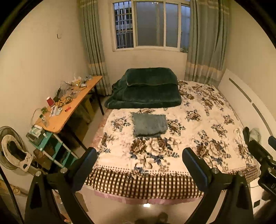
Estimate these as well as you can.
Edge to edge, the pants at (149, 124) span 32 cm.
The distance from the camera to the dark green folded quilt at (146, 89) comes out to 132 cm.
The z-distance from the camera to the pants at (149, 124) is 101 cm.
